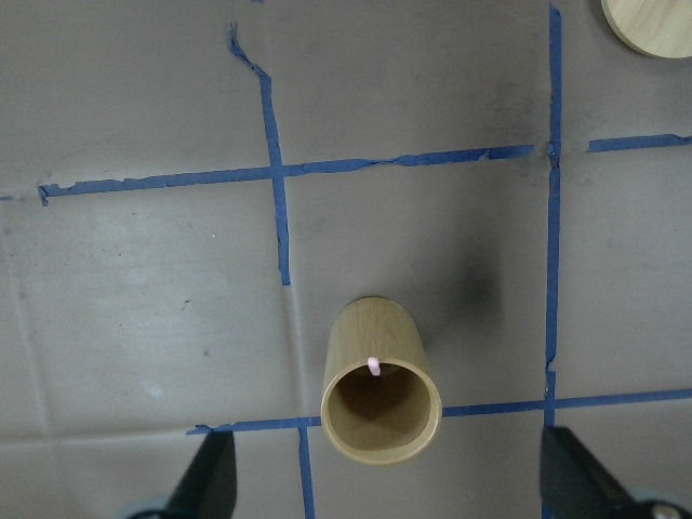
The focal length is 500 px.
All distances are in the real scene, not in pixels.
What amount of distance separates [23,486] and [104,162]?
34.2cm

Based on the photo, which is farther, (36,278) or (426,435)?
(36,278)

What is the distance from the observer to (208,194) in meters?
0.43

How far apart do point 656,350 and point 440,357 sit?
20.1 centimetres

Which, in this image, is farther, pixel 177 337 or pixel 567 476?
pixel 177 337

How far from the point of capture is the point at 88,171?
0.43m

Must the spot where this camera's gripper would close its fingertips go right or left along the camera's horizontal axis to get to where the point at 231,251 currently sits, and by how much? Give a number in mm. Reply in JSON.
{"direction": "left", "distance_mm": 118}

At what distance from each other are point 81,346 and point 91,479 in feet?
0.47

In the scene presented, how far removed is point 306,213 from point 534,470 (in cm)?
33.8

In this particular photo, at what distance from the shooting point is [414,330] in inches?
16.64

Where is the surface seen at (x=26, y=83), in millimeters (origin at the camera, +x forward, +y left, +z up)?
(411, 270, 143)

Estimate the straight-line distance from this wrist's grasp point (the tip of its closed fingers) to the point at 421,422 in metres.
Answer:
0.21

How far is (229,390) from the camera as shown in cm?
47.4

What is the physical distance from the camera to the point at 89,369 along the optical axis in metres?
0.47

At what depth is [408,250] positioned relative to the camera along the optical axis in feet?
1.45

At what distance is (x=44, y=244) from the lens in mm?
442

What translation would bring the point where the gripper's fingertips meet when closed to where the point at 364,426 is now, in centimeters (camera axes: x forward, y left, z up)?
(22.3, 0.1, -7.0)

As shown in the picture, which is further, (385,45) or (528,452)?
(528,452)

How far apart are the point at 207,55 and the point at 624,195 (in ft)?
1.22

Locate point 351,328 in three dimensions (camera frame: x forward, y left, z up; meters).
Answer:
(0.391, 0.000, -0.057)

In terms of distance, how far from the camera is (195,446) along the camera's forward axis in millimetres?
488

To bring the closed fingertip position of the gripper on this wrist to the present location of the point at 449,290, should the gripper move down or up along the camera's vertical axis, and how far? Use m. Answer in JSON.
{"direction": "up", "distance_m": 0.029}

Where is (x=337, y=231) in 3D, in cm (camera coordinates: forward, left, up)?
(43.8, 1.3, 2.1)

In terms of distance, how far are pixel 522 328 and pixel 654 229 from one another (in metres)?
0.14

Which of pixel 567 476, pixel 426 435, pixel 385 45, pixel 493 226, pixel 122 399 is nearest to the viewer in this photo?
pixel 567 476

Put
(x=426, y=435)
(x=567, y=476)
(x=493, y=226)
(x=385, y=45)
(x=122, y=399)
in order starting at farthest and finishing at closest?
(x=122, y=399) → (x=493, y=226) → (x=385, y=45) → (x=426, y=435) → (x=567, y=476)

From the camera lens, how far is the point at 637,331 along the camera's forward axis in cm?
45.9
